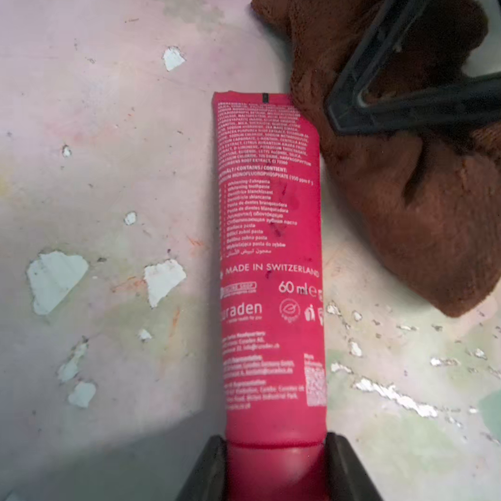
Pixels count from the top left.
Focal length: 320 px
How far is the brown cloth near (439, 188) from where the picture was taken (m)? 0.102 m.
Am I, at my fingertips, closer than 0.07 m to the red toothpaste tube near (272, 308)? Yes or no? Yes.
To get the tool pointing straight at the brown cloth near (439, 188), which way do I go and by how much (m)? 0.052 m right, 0.060 m up.
